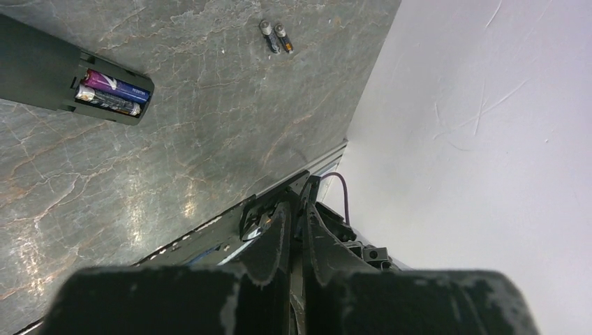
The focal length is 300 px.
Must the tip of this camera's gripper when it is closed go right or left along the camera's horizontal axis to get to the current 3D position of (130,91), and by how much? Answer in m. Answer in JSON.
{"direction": "left", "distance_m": 0.113}

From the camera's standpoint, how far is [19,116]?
167 millimetres

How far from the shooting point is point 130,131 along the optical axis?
0.758 ft

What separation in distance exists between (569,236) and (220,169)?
0.701 m

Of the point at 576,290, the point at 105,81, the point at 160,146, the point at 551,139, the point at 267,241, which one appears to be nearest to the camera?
the point at 267,241

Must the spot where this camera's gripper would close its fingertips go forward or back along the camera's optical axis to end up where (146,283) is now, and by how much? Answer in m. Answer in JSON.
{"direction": "back", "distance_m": 0.116}

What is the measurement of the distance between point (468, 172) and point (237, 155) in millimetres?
536

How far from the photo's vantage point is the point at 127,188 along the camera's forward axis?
257mm

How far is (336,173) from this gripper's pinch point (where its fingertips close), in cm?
69.5

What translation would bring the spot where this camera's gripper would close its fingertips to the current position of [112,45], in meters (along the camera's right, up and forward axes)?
(-0.116, 0.096, 0.039)

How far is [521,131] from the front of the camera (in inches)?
23.29

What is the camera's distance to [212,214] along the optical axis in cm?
40.2

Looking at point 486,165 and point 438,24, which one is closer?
point 438,24

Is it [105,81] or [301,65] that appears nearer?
[105,81]

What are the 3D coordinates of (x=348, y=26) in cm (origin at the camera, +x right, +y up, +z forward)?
(7.2, 21.4, 45.1)

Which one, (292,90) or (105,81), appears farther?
(292,90)

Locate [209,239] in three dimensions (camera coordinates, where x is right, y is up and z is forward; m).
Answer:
(-0.130, -0.101, 0.427)

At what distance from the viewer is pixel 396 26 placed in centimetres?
63.4

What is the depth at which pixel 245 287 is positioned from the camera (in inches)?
1.59

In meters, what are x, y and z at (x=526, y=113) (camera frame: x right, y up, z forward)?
(0.437, 0.106, 0.578)

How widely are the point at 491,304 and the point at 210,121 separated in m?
0.300

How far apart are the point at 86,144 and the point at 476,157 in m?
0.688

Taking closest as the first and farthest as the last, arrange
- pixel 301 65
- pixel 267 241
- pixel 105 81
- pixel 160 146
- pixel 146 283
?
pixel 146 283 → pixel 267 241 → pixel 105 81 → pixel 160 146 → pixel 301 65

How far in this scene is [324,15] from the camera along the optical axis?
1.250ft

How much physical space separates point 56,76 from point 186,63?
9.7 centimetres

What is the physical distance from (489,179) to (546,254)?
7.87 inches

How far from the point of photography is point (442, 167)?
2.264 feet
